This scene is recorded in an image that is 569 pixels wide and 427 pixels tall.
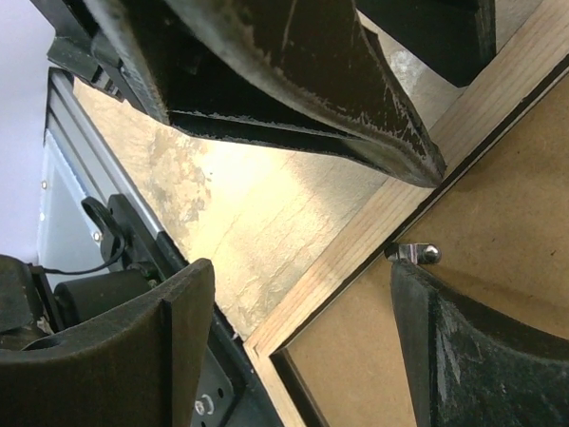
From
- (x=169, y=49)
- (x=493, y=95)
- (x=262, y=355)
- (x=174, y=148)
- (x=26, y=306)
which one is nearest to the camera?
(x=169, y=49)

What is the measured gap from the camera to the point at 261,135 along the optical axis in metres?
0.115

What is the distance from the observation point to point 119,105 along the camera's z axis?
0.344 metres

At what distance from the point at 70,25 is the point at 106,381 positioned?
6.5 cm

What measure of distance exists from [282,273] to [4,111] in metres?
0.399

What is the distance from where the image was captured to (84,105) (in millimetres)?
404

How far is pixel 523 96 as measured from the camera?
0.108 meters

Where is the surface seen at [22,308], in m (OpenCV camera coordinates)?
(-0.140, 0.051, 0.226)

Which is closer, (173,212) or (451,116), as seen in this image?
(451,116)

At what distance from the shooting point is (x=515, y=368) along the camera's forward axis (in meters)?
0.060

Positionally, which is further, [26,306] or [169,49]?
[26,306]

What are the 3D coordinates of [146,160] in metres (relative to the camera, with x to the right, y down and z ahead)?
(-0.104, -0.040, 0.320)

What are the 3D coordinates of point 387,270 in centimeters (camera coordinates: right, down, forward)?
(4.0, 2.2, 15.7)

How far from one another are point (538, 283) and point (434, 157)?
5.1 cm

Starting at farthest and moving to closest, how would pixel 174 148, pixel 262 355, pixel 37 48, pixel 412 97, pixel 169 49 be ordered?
1. pixel 37 48
2. pixel 174 148
3. pixel 262 355
4. pixel 412 97
5. pixel 169 49

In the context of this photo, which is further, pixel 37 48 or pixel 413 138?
pixel 37 48

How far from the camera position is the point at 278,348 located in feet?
0.666

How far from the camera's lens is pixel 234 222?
9.59 inches

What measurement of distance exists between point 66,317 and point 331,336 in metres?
0.170

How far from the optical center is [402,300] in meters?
0.134

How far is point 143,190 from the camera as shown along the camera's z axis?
33.0cm

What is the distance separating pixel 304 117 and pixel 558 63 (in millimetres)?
68

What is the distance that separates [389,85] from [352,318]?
4.67 inches
